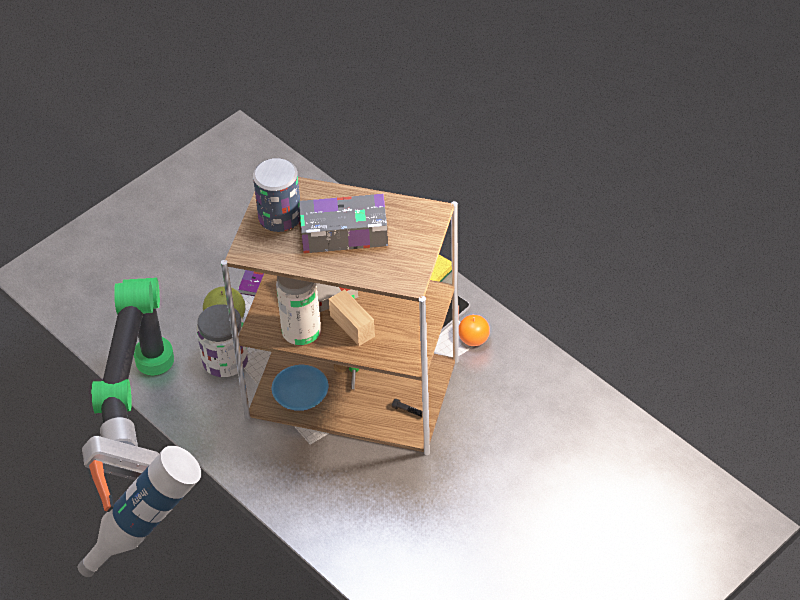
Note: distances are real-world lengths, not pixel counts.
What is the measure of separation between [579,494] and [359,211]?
0.66m

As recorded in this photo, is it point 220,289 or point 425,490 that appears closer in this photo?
point 425,490

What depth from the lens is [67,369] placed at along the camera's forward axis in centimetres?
435.7

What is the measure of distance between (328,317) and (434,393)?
28.0 cm

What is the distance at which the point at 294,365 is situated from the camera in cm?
348.1

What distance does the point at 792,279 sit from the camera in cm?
447.1

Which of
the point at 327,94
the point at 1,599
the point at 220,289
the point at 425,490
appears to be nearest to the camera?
the point at 425,490

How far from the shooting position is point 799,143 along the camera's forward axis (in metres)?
4.76

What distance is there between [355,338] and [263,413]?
0.29 meters

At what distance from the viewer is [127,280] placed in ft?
11.10

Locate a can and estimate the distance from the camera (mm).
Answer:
(277, 195), 3089 mm

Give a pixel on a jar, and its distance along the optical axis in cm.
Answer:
(219, 341), 343.0 cm

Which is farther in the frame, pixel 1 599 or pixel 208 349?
pixel 1 599

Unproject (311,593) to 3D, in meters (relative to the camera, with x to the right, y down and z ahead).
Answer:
(-0.187, 0.620, 3.947)

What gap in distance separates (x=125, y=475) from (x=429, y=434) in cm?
57.2

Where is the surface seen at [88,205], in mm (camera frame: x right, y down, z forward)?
(-782, -237, 4696)

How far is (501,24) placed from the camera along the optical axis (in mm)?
5090

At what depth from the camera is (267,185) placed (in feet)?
10.11

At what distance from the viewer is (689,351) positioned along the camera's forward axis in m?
4.34
